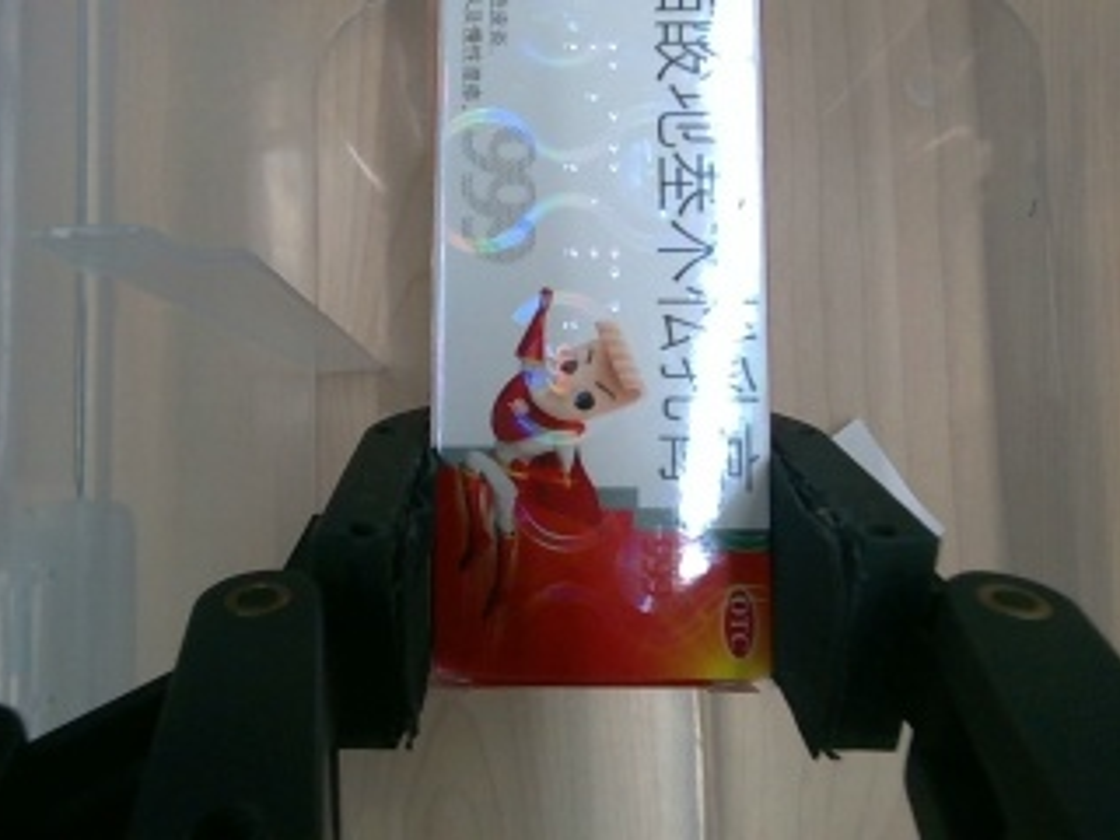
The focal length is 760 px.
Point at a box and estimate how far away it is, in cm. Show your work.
Position in the image: (600, 320)
Edge pixels: (439, 342), (764, 342)
Apparent size = 764 − 439 = 325 px
Real size ≈ 4.0 cm
Depth = focal length × real size / apparent size = 760 × 4.0 / 325 = 9.4 cm
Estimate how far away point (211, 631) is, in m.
0.066
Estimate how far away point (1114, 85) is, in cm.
18.1
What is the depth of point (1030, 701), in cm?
5.8
